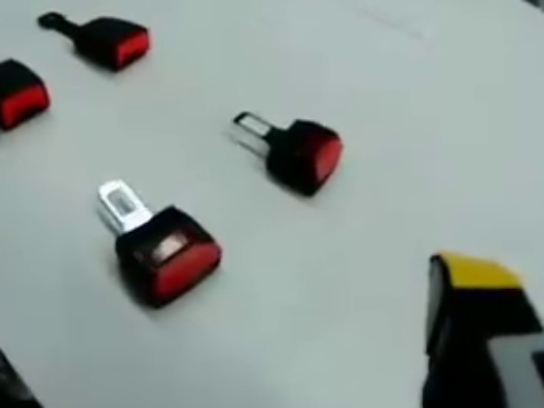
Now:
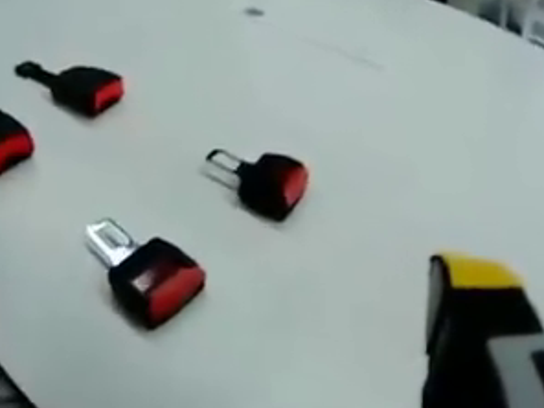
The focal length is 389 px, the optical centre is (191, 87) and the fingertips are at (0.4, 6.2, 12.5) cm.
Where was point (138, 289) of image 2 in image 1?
[146, 263]
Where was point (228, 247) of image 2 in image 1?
[250, 219]
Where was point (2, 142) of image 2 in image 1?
[17, 94]
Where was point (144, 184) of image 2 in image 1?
[165, 144]
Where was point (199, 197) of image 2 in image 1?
[223, 162]
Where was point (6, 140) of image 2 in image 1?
[21, 93]
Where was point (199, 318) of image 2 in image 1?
[212, 297]
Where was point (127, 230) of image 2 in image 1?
[140, 195]
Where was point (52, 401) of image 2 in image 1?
[46, 383]
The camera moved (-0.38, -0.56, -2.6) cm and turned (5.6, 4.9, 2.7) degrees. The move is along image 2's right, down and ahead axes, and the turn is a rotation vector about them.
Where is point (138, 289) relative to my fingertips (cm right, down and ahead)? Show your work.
Same point in image 1: (146, 263)
Lens distortion: too large to triangulate
Depth by eye ≈ 20.8 cm
Right of the camera ≈ -3.2 cm
Down from the camera ≈ 12.1 cm
Offset = (right, down, depth) - fingertips = (-3.2, 12.1, 20.8) - (0.4, 6.2, 12.5) = (-3.6, 5.9, 8.3) cm
Between the fingers? no
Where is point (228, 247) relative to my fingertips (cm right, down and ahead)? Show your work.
Same point in image 1: (250, 219)
Lens distortion: too large to triangulate
Depth by eye ≈ 27.0 cm
Right of the camera ≈ 2.7 cm
Down from the camera ≈ 11.9 cm
Offset = (right, down, depth) - fingertips = (2.7, 11.9, 27.0) - (0.4, 6.2, 12.5) = (2.3, 5.7, 14.5) cm
Between the fingers? no
